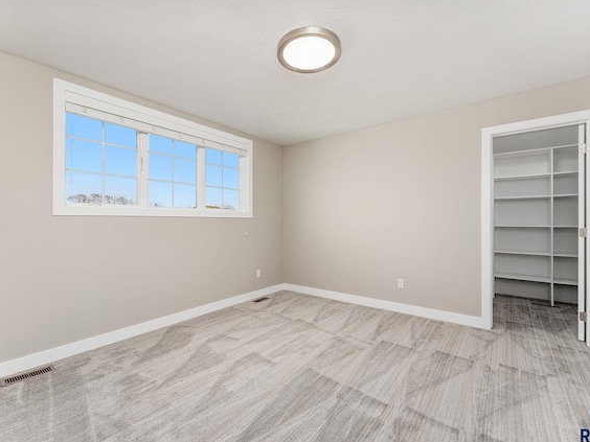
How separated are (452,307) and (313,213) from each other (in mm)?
2290

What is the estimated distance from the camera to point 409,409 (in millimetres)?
1747

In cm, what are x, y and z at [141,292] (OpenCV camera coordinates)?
(-166, 77, 292)

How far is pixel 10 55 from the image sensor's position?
2154 millimetres

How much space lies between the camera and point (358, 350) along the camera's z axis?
2.54m

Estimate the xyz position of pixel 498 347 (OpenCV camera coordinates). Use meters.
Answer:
(1.91, 1.19, 2.58)

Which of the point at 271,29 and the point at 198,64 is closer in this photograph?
the point at 271,29

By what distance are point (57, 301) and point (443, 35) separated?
3.75 m

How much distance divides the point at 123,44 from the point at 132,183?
4.57ft

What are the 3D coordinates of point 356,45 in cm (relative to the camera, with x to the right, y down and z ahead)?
(46, -131, 204)

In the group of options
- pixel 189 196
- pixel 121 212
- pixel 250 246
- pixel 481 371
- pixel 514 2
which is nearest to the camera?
pixel 514 2

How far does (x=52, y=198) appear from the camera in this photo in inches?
92.3

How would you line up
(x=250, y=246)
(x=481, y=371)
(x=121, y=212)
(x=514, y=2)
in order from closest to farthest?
1. (x=514, y=2)
2. (x=481, y=371)
3. (x=121, y=212)
4. (x=250, y=246)

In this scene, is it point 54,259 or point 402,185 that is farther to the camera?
point 402,185

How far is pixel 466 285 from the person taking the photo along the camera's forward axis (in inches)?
124

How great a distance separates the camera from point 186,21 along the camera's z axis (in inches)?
71.3

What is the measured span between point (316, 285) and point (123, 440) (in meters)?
3.22

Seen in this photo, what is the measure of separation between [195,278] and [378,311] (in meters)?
2.42

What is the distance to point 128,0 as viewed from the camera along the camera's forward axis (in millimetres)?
1637

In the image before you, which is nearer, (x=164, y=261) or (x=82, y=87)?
(x=82, y=87)

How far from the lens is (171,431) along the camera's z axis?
5.10 feet

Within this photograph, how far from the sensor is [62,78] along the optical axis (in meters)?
2.39

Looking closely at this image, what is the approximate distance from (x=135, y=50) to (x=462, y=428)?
3.39 meters
